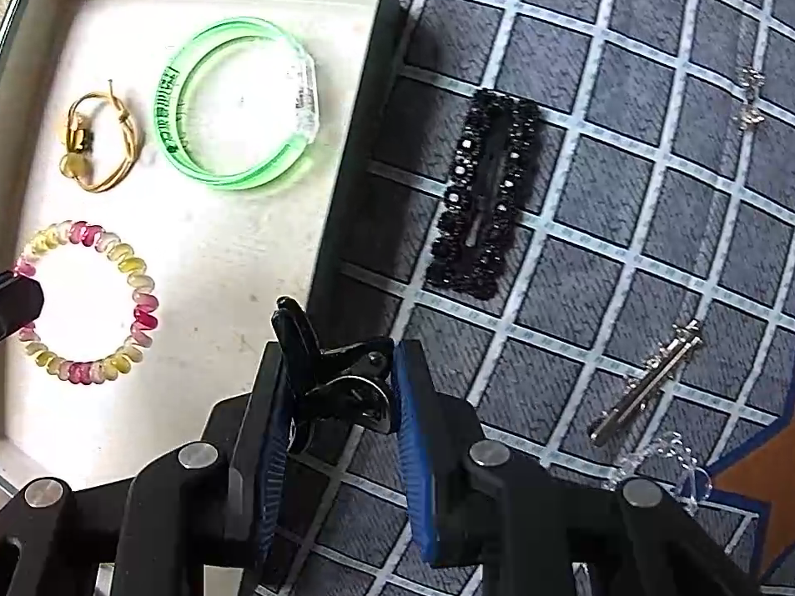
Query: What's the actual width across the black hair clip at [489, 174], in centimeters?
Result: To fit around the black hair clip at [489, 174], the fingers should spread 3 cm.
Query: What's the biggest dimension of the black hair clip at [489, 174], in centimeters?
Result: End to end, the black hair clip at [489, 174] spans about 8 cm.
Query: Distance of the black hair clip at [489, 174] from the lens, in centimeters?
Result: The z-distance from the camera to the black hair clip at [489, 174] is 19 cm.
